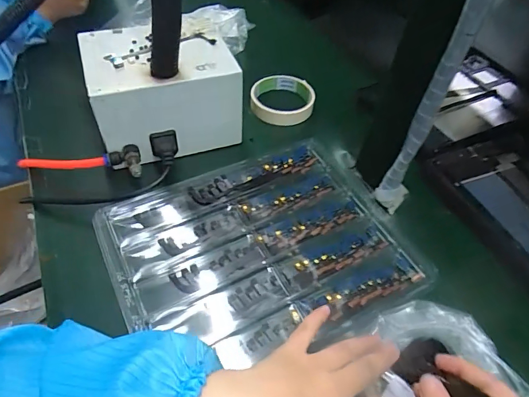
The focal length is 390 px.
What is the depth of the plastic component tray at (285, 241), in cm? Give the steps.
Opposite edges: (127, 331), (403, 239)
True size ≈ 28.8 cm
Size in pixels = √((403 - 127)² + (331 - 239)²) = 291 px
Depth = focal length × true size / size in pixels = 390 × 28.8 / 291 = 38.6 cm
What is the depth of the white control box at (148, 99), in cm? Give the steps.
Opposite edges: (87, 94), (243, 94)
True size ≈ 18.5 cm
Size in pixels = 243 - 87 = 156 px
Depth = focal length × true size / size in pixels = 390 × 18.5 / 156 = 46.2 cm
